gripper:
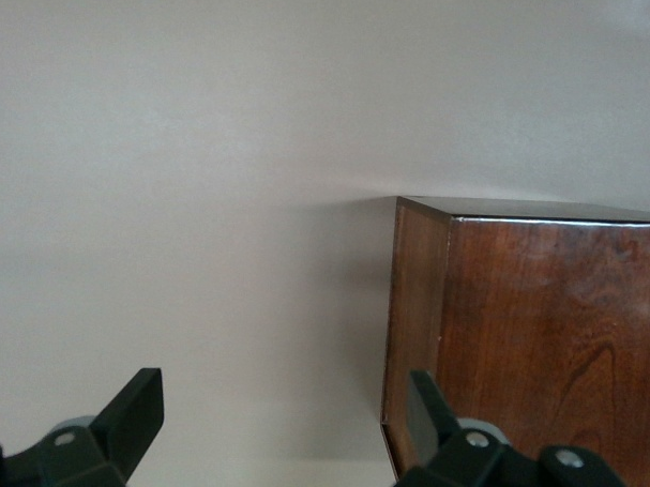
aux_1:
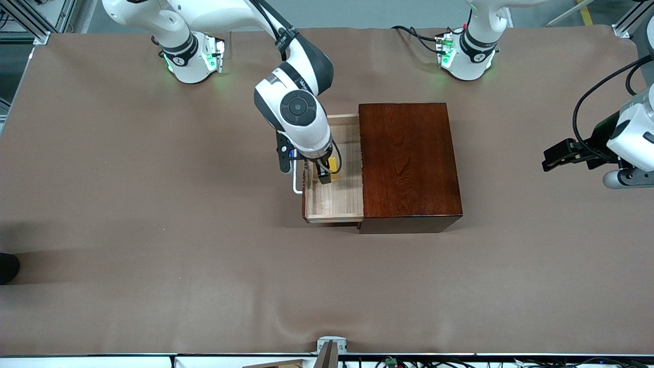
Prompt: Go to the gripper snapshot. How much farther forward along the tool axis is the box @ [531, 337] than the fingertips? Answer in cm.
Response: 21.4 cm from the fingertips.

